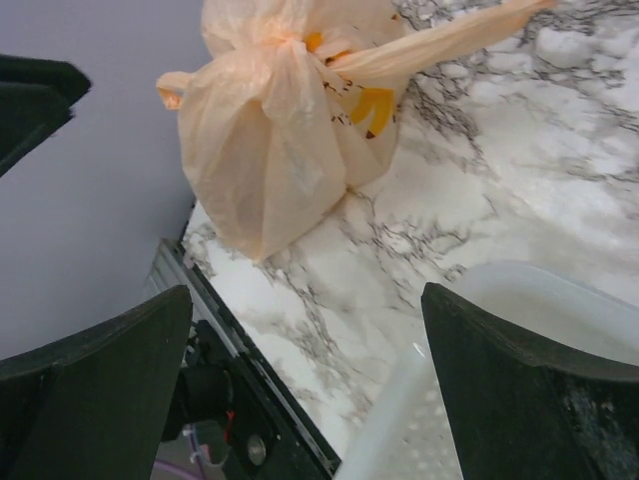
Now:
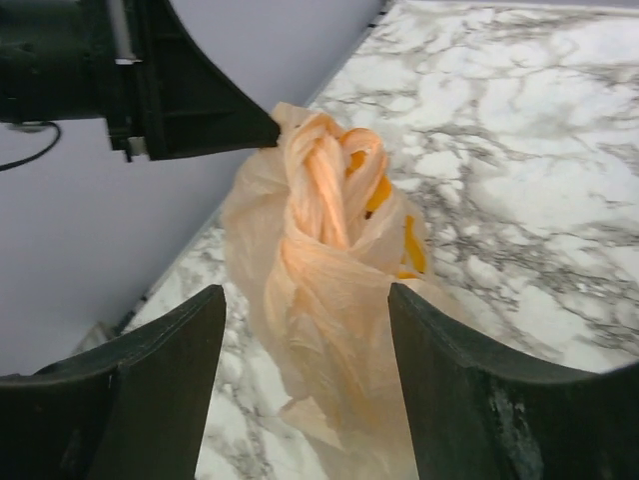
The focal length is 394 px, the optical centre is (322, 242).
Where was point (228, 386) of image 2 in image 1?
[280, 271]
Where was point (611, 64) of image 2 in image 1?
out of view
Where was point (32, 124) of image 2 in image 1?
moved
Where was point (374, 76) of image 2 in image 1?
out of view
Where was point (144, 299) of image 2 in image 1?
[193, 207]
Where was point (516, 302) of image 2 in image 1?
[621, 72]
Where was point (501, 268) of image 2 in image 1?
[592, 30]
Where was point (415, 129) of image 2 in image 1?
out of view
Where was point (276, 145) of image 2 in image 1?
out of view
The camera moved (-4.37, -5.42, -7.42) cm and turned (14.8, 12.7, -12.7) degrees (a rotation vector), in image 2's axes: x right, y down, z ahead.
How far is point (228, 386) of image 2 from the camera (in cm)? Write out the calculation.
Match in image 1: (280, 271)
Lens distortion: small
Corrected for the turn = (280, 271) rotated by (-14.8, -12.7, 12.7) degrees = (165, 360)
Shift in x = 165 - 228 = -63 px
Pixels from centre = 165 - 322 = -157 px
Depth = (focal length * move right - pixels from centre * move ahead) / shift = (394 * (-4.37) - (-157) * (-7.42)) / (-63) = (-1721.78 - 1164.94) / (-63) = -2886.72 / (-63) = 45.8 cm
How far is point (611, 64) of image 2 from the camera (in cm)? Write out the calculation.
Match in image 1: out of view, so can't triangulate
Depth ~ 41.7 cm
